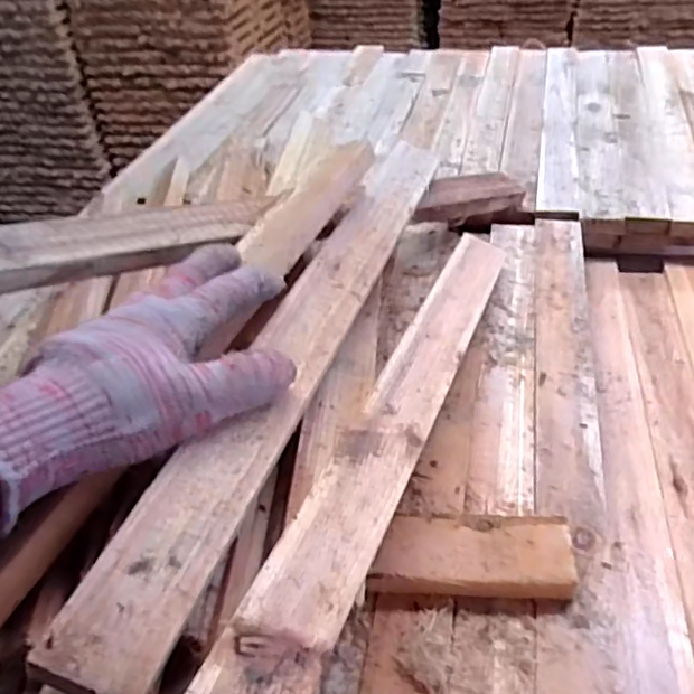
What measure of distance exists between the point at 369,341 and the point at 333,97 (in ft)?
1.855

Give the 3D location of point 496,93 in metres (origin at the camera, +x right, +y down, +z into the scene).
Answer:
(0.200, -0.338, 0.880)

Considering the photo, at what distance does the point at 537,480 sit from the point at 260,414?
18.2cm

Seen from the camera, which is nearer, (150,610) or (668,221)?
(150,610)

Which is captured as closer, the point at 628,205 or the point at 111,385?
the point at 111,385

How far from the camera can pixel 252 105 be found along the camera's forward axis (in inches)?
35.50

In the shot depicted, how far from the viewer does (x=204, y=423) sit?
0.303 metres

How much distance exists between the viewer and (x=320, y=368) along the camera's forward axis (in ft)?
1.190

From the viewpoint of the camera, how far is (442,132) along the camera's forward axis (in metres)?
0.794

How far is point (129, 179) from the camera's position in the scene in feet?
2.415

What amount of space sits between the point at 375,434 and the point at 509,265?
0.906 feet

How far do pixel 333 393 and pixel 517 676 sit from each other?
0.607 feet

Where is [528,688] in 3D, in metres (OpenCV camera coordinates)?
(0.088, 0.165, 0.303)

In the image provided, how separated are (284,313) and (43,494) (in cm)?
15.8

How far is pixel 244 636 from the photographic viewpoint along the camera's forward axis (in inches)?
9.90

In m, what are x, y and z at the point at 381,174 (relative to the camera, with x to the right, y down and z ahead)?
(0.028, -0.140, 0.538)

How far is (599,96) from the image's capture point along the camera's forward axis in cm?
83.6

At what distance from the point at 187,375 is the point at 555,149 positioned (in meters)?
0.579

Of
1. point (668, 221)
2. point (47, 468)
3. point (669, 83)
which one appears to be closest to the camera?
point (47, 468)

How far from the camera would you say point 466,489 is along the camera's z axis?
1.300ft

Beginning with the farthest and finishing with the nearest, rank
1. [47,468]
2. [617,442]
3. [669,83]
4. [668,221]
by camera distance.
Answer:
[669,83], [668,221], [617,442], [47,468]

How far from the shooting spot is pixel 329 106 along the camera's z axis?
0.874m
